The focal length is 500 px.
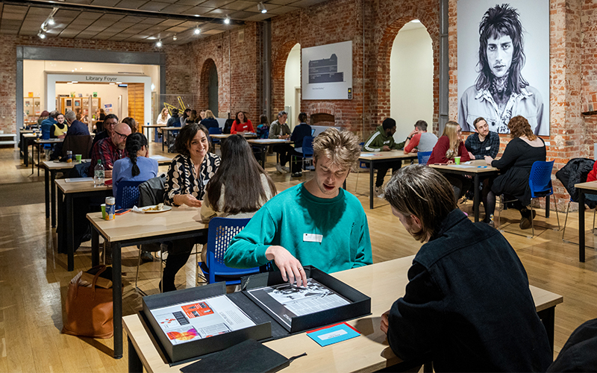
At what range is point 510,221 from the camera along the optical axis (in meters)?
6.79

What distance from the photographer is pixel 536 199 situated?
763 cm

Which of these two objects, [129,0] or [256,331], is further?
[129,0]

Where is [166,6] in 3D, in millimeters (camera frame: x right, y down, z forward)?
(-3387, -4608, 12844)

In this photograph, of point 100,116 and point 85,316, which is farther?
point 100,116

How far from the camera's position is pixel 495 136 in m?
7.64

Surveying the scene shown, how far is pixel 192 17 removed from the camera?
14.5 metres

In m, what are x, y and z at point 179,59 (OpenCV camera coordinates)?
(-4.81, -5.14, 20.28)

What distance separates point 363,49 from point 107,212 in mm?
9118

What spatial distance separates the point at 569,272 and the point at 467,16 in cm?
544

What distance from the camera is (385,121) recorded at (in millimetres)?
9156

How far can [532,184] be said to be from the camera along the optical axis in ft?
19.6

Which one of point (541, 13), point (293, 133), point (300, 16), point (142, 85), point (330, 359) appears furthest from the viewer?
point (142, 85)

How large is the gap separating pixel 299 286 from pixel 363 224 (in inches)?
23.4

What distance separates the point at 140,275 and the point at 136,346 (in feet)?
10.6

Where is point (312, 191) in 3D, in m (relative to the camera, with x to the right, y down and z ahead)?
(0.06, 0.02, 2.24)

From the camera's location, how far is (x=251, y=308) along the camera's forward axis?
172 centimetres

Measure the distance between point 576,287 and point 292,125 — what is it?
13.8m

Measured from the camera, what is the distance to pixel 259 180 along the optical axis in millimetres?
3270

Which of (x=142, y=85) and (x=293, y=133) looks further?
(x=142, y=85)

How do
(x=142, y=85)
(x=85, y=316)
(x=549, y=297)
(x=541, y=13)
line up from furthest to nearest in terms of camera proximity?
(x=142, y=85)
(x=541, y=13)
(x=85, y=316)
(x=549, y=297)

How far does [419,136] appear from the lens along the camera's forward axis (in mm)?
8289

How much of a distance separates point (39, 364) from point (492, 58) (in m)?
7.68
